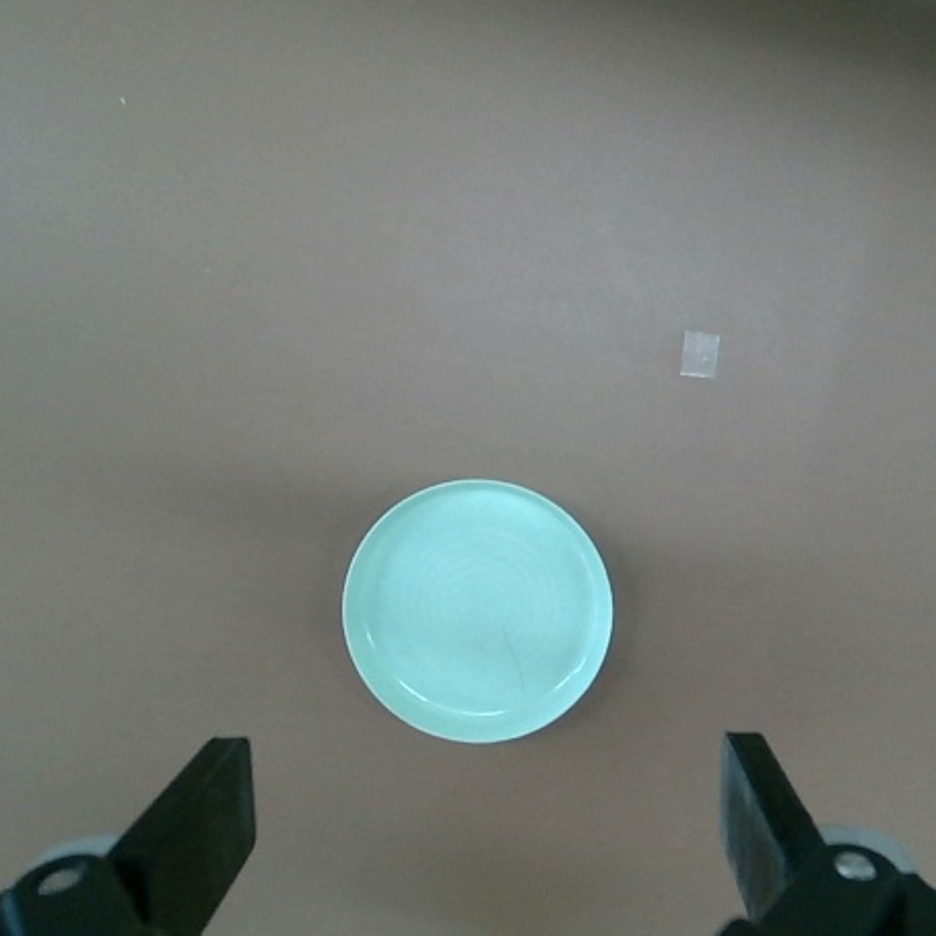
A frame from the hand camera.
| the plate at pixel (x=479, y=605) forward offset from fingertips along the approach axis | 39.0 centimeters. |
| the plate at pixel (x=479, y=605) left or right of hand | Left. |
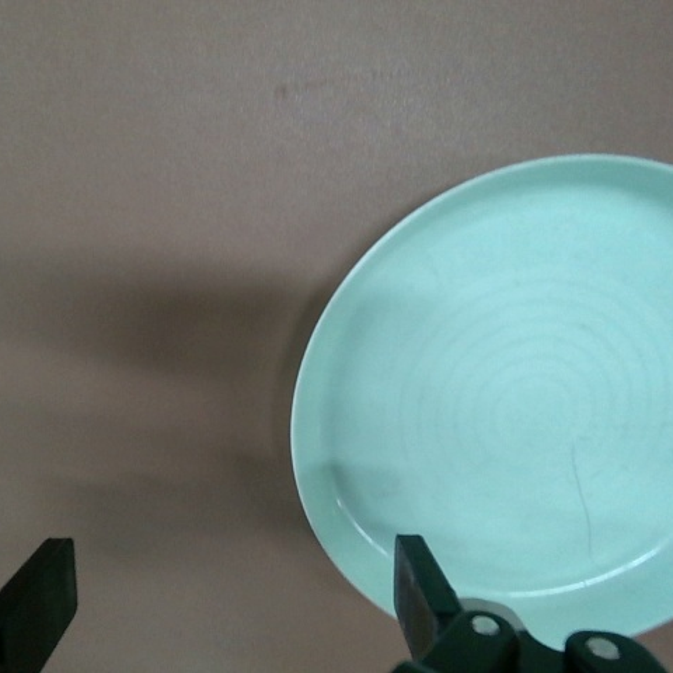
| the plate at pixel (x=504, y=398) forward offset from fingertips along the approach axis | 4.0 centimeters. |
| the plate at pixel (x=504, y=398) left or right of hand | Right. |
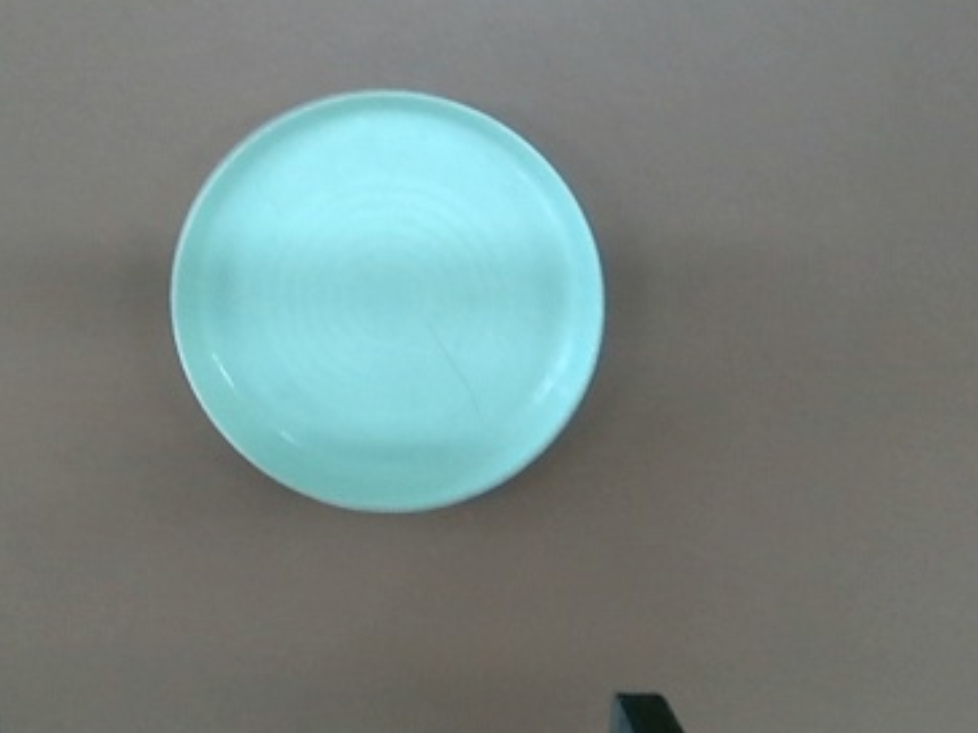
| the plate at pixel (x=390, y=267) forward offset from fingertips along the approach axis | 29.6 centimeters. |
| the plate at pixel (x=390, y=267) left or right of hand | Right. |
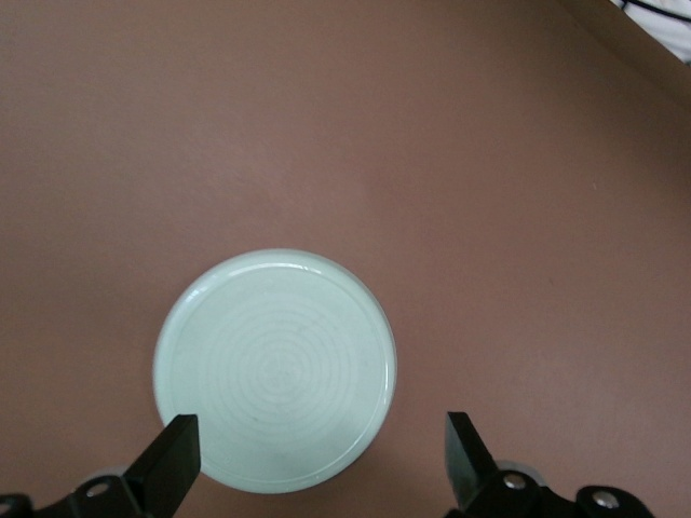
| the plate at pixel (x=276, y=350) forward offset from fingertips along the approach axis | 13.7 centimeters. |
| the plate at pixel (x=276, y=350) left or right of hand | Left. |
